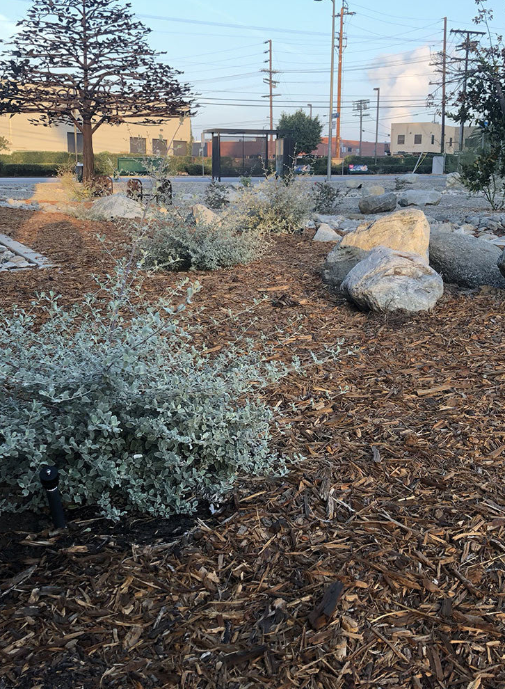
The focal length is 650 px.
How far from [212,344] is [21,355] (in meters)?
1.87

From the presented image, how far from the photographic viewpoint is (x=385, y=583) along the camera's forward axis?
7.20ft

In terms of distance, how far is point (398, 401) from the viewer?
3644mm

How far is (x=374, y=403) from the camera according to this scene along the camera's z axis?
3.61 m

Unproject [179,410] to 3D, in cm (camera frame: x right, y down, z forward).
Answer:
(-29, 26, 252)

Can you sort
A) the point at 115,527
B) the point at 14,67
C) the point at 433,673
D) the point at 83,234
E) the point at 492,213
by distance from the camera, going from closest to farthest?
the point at 433,673 < the point at 115,527 < the point at 83,234 < the point at 492,213 < the point at 14,67

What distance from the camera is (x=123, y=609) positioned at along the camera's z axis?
209 centimetres

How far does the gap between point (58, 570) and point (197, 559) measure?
485 millimetres

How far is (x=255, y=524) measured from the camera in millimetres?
2511

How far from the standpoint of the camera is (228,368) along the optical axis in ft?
11.9

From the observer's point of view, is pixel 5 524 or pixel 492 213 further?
pixel 492 213

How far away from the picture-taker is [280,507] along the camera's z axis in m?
2.62

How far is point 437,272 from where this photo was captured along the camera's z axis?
6.39m

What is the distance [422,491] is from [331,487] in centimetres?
38

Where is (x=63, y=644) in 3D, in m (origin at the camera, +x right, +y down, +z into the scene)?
(-0.57, 0.90, 1.94)

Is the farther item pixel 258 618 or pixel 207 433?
pixel 207 433

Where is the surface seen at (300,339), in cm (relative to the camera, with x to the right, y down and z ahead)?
(35, -3, 477)

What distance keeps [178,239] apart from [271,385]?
12.4 feet

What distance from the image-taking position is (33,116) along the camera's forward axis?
177 feet

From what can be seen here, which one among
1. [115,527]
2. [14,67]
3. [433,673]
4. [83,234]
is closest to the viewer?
[433,673]

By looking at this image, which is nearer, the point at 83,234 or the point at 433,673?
the point at 433,673

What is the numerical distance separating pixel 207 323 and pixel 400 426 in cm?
225

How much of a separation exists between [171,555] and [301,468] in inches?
30.9
